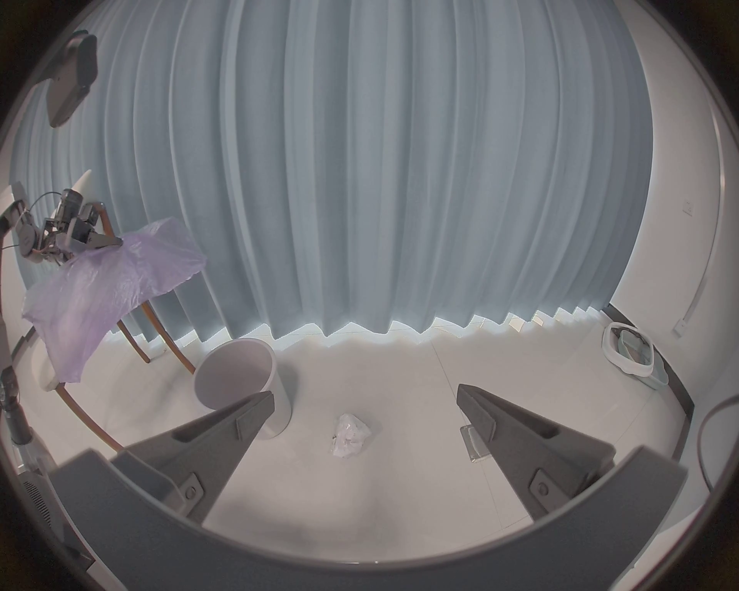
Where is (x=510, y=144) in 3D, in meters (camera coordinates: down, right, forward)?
(-0.462, 0.435, 0.420)

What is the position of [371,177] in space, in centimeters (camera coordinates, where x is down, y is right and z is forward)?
(-33.0, 1.2, 50.1)

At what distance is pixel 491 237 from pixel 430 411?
0.61 meters

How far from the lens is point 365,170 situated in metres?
0.50

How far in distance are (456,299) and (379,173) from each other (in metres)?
0.55

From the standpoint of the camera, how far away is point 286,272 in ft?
2.21

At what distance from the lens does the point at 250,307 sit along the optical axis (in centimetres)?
74.3

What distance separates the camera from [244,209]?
47.6 centimetres

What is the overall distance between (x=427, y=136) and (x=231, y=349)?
2.626 ft

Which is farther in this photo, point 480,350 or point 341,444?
point 480,350

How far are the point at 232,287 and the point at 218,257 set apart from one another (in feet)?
0.42

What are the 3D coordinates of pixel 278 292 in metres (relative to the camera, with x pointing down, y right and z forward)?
(-0.015, -0.318, 0.682)

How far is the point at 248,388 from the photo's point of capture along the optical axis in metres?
0.54

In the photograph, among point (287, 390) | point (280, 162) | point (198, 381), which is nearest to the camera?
point (198, 381)

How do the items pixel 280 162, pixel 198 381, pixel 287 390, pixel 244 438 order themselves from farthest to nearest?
pixel 287 390, pixel 280 162, pixel 198 381, pixel 244 438

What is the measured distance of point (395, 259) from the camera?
620 millimetres

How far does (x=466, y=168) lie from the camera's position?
487 millimetres

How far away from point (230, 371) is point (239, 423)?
1.885 feet

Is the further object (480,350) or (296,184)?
(480,350)

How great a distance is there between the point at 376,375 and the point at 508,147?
0.86 metres

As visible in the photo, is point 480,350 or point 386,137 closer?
point 386,137

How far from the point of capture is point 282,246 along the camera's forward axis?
623 millimetres

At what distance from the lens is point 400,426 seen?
0.52 m
